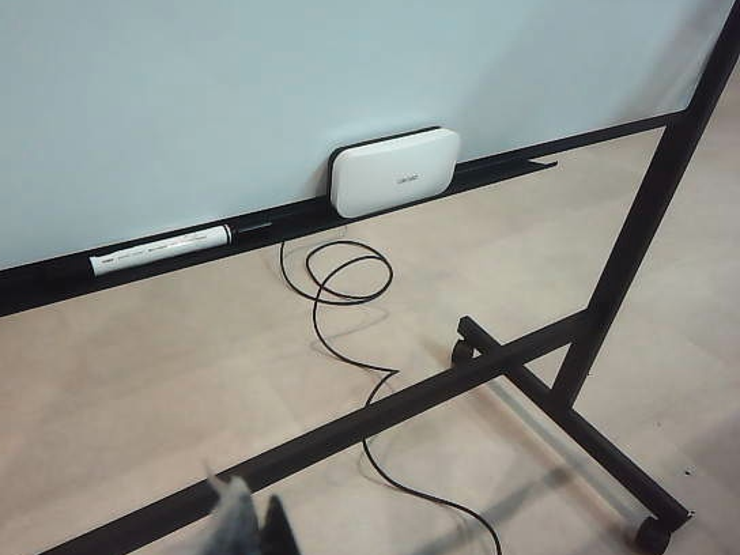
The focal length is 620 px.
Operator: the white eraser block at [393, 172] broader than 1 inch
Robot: yes
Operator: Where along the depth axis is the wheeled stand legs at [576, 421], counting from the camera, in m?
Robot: Around 1.103 metres.
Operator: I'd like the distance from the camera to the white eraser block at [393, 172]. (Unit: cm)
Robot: It's about 53.3 centimetres away.
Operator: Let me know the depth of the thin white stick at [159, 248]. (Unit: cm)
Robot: I'd estimate 47.0 centimetres.
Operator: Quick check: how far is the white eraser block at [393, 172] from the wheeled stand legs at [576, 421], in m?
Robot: Approximately 0.778 metres.
